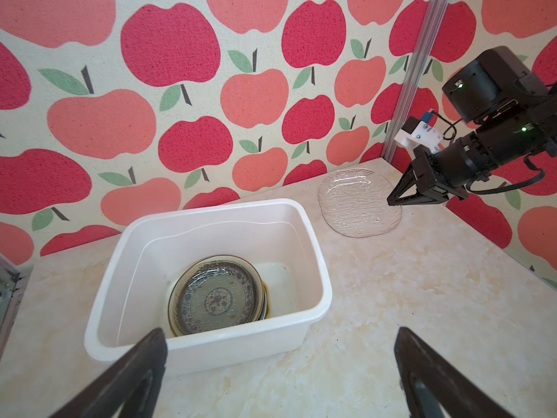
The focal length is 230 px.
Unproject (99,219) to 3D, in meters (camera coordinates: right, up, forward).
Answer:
(-0.459, -0.025, 0.605)

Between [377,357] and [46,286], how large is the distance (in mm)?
728

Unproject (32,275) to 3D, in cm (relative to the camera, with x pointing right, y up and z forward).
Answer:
(-58.0, -14.6, 56.0)

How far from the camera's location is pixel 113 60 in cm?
44.4

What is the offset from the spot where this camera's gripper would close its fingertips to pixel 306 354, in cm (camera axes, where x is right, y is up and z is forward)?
(5.3, -20.8, 35.2)

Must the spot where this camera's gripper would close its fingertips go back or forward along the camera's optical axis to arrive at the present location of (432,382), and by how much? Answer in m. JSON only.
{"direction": "back", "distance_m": 0.023}

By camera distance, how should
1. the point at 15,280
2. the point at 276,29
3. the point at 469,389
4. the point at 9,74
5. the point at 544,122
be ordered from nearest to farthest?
the point at 469,389 < the point at 544,122 < the point at 9,74 < the point at 276,29 < the point at 15,280

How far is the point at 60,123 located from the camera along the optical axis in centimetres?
46.2

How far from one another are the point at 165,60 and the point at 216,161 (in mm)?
247

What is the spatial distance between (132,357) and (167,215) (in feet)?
1.323

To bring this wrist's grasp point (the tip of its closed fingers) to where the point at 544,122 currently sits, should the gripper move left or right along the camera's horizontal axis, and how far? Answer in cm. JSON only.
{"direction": "right", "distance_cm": 29.1}

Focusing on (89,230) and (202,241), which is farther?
(89,230)

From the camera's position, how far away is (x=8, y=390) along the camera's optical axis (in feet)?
1.339

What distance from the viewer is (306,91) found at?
0.658 meters

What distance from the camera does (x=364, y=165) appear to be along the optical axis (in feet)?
2.891

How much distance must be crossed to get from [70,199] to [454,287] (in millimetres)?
913

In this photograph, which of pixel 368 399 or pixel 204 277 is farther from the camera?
pixel 204 277

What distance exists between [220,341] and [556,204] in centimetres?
78.5

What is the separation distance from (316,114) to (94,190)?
2.044 feet

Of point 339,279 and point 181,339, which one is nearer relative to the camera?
point 181,339

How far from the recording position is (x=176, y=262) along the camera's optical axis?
1.678 feet

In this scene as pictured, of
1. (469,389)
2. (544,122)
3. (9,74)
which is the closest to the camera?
(469,389)

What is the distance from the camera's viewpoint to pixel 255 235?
1.675 feet

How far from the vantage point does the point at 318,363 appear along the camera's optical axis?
436 millimetres

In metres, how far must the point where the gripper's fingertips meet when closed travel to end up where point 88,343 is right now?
0.324

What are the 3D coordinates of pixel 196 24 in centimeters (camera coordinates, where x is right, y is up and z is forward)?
(-16.7, 35.0, 46.9)

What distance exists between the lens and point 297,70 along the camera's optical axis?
0.612 meters
